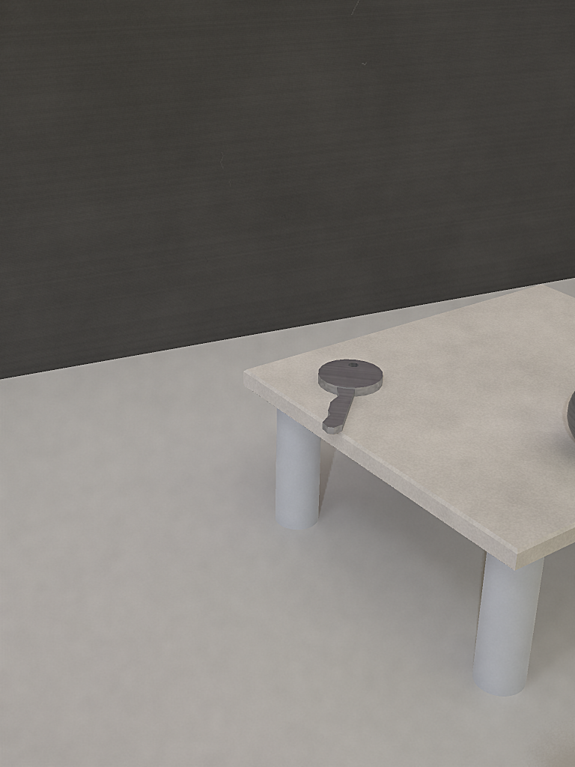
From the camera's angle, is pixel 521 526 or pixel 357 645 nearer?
pixel 521 526

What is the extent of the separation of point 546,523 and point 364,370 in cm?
11.2

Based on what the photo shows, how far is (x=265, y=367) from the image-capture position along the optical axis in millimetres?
437

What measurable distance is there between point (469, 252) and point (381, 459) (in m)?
0.329

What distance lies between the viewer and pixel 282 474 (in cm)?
44.7

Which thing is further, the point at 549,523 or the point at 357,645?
the point at 357,645

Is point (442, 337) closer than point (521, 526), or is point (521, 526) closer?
point (521, 526)

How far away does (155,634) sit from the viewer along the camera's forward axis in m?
0.395

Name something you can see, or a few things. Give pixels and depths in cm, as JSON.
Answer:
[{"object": "key", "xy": [347, 387], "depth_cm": 41.4}]

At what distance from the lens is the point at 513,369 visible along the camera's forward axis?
1.441 ft

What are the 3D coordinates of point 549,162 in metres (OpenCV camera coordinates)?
(0.160, -0.136, 0.673)

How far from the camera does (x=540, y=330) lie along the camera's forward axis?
1.556 ft

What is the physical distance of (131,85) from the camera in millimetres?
541

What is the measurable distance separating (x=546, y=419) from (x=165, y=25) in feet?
0.910

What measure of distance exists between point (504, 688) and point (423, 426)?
0.094 meters

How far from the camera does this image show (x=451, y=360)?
0.446 meters

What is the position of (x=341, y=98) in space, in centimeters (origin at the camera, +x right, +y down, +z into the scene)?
(2.9, -15.4, 59.4)

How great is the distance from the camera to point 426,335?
0.468m
